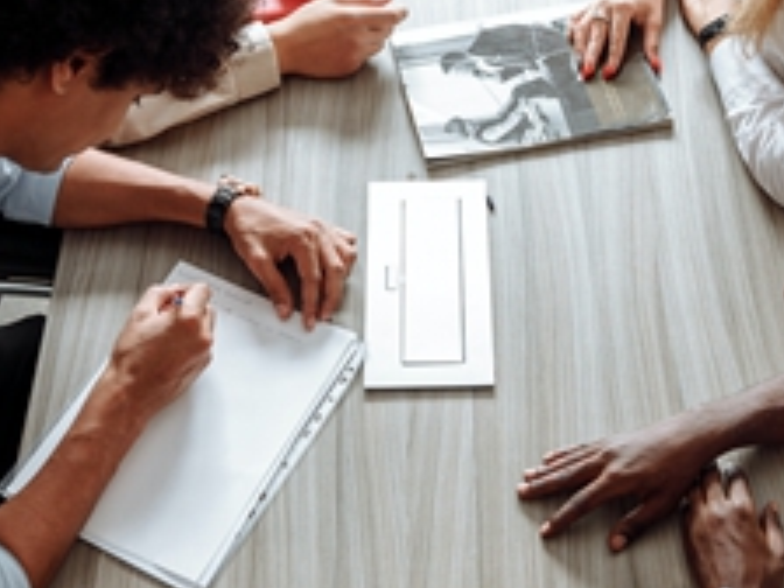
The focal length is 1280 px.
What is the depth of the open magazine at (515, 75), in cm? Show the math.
Edges: (405, 102), (648, 65)
Actual size ≈ 31.6 cm
Size in pixels = √((648 − 405)² + (102 − 65)²) = 246 px
Distance from the camera = focal length × actual size ÷ size in pixels = 1280 × 31.6 ÷ 246 = 164.4 cm
